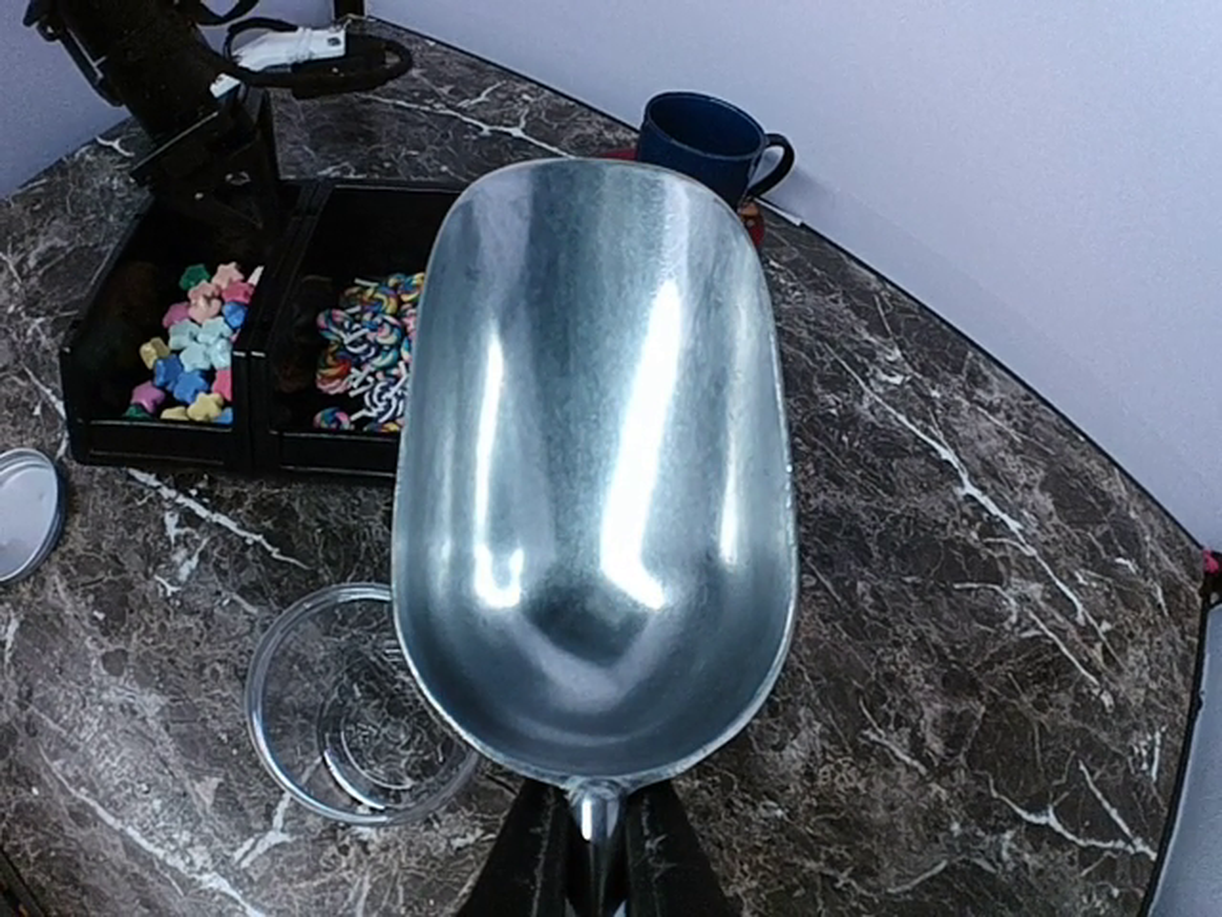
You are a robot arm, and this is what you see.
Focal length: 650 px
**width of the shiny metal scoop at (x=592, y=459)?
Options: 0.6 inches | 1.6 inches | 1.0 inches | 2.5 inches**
2.5 inches

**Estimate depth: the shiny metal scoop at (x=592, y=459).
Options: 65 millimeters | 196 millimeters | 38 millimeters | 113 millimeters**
113 millimeters

